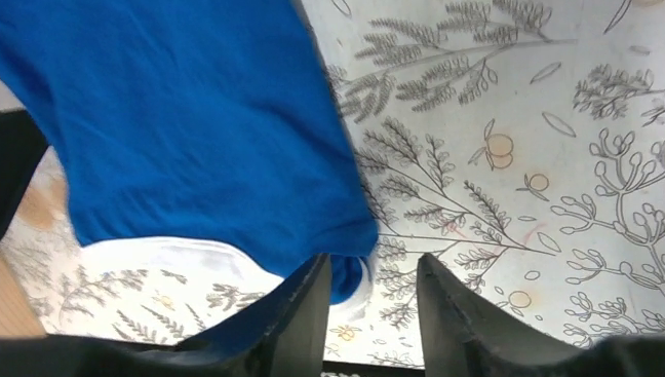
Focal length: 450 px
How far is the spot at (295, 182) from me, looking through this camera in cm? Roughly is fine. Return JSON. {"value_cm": 20}
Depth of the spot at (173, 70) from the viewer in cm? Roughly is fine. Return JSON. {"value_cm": 20}
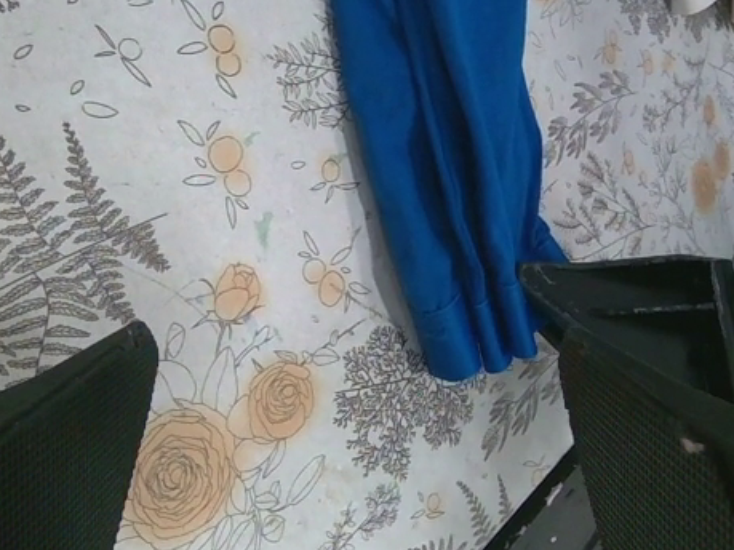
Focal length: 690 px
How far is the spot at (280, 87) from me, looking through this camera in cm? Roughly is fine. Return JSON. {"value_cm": 23}
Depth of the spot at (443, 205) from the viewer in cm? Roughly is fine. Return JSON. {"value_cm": 25}
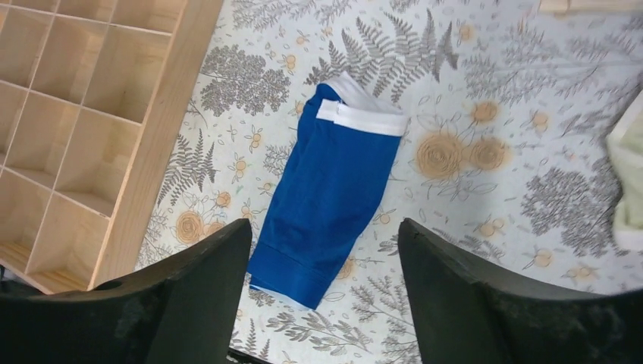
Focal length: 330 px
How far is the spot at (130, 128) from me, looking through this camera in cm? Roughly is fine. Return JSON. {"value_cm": 43}
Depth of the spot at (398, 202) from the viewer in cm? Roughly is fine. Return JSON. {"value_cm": 31}
